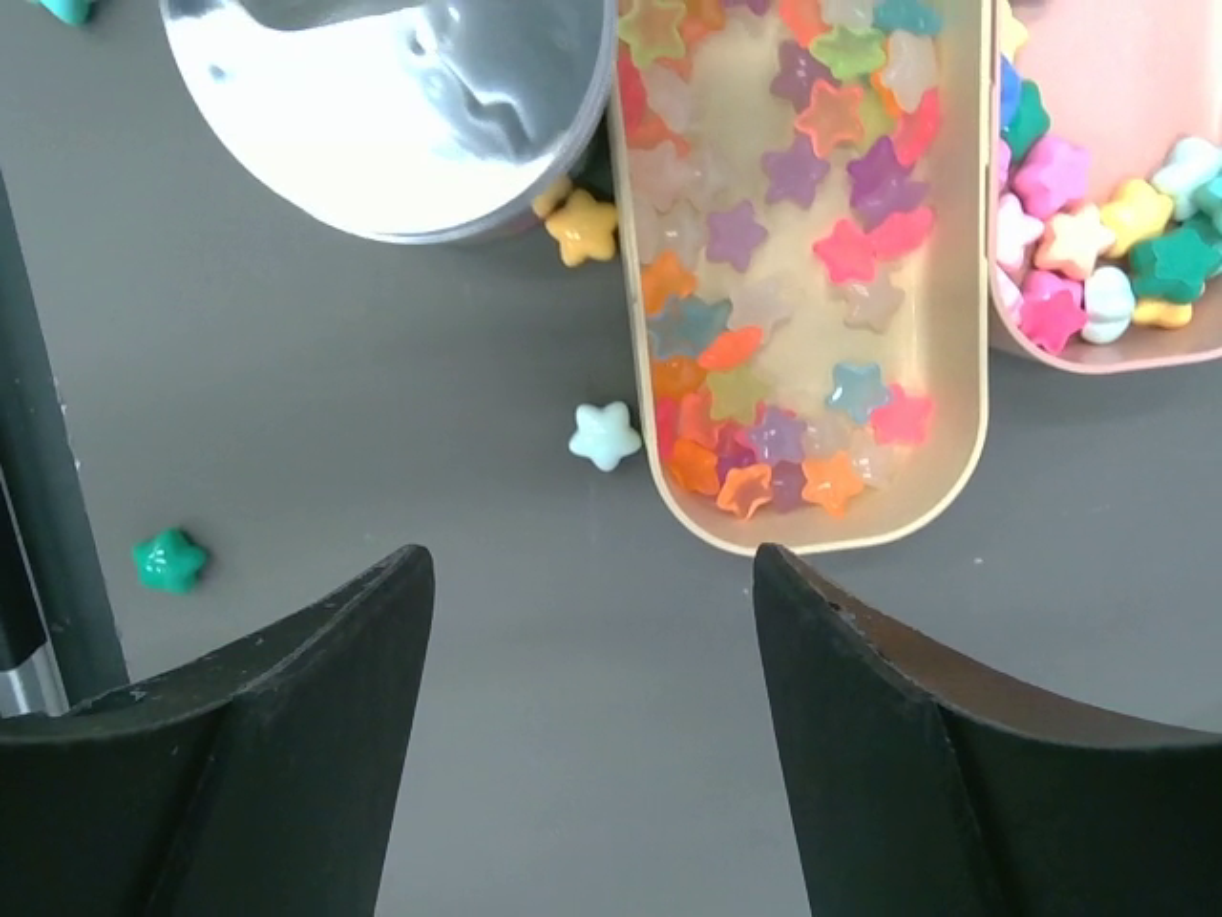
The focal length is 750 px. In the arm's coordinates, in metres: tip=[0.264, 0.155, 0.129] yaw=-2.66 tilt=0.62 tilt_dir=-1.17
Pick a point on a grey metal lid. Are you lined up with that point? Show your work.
Grey metal lid: pixel (405, 119)
Going straight down, the gripper lands at: (576, 440)
Offset right in the picture ≈ -0.036 m
Offset up in the picture ≈ 0.084 m
Picture right, in the arm's axes = (cos(yaw), sin(yaw)) = (cos(-2.66), sin(-2.66)) = (-0.886, -0.463)
Picture up, in the arm's axes = (-sin(yaw), cos(yaw)) = (0.463, -0.886)
Move = offset right × picture right + offset up × picture up = -0.036 × (-0.886, -0.463) + 0.084 × (0.463, -0.886) = (0.071, -0.058) m
New position = tip + move = (0.264, 0.155) + (0.071, -0.058) = (0.335, 0.097) m
Length of the move = √(0.071² + (-0.058)²) = 0.092 m
Lined up (within 0.02 m)? 0.092 ≥ 0.02, so no
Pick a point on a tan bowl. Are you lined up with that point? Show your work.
Tan bowl: pixel (1127, 71)
Going straight down, the gripper lands at: (576, 440)
Offset right in the picture ≈ 0.173 m
Offset up in the picture ≈ 0.121 m
Picture right, in the arm's axes = (cos(yaw), sin(yaw)) = (cos(-2.66), sin(-2.66)) = (-0.886, -0.463)
Picture up, in the arm's axes = (-sin(yaw), cos(yaw)) = (0.463, -0.886)
Move = offset right × picture right + offset up × picture up = 0.173 × (-0.886, -0.463) + 0.121 × (0.463, -0.886) = (-0.097, -0.187) m
New position = tip + move = (0.264, 0.155) + (-0.097, -0.187) = (0.167, -0.032) m
Length of the move = √((-0.097)² + (-0.187)²) = 0.211 m
Lined up (within 0.02 m)? 0.211 ≥ 0.02, so no
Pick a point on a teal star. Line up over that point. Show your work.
Teal star: pixel (172, 562)
Going straight down, the gripper lands at: (576, 440)
Offset right in the picture ≈ -0.141 m
Offset up in the picture ≈ -0.044 m
Picture right, in the arm's axes = (cos(yaw), sin(yaw)) = (cos(-2.66), sin(-2.66)) = (-0.886, -0.463)
Picture up, in the arm's axes = (-sin(yaw), cos(yaw)) = (0.463, -0.886)
Move = offset right × picture right + offset up × picture up = -0.141 × (-0.886, -0.463) + (-0.044) × (0.463, -0.886) = (0.105, 0.104) m
New position = tip + move = (0.264, 0.155) + (0.105, 0.104) = (0.369, 0.259) m
Length of the move = √(0.105² + 0.104²) = 0.148 m
Lined up before the move (within 0.02 m)? 0.148 ≥ 0.02, so no
